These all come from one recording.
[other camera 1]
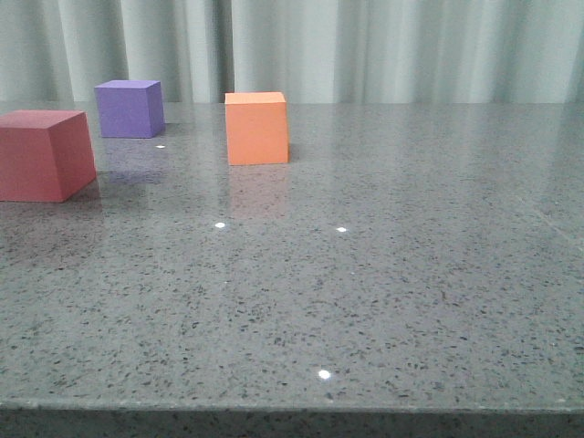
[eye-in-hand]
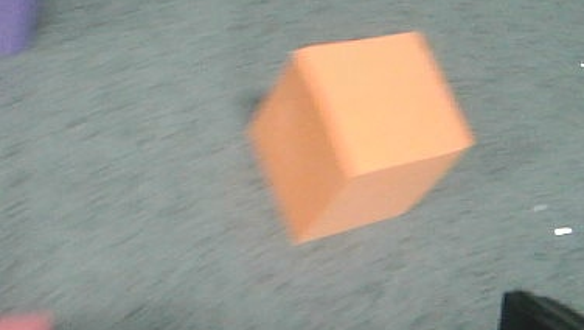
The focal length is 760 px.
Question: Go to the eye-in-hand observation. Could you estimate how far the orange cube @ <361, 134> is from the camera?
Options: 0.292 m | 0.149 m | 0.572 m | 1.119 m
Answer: 0.292 m

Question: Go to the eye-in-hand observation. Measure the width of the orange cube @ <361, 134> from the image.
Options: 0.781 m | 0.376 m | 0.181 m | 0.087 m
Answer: 0.087 m

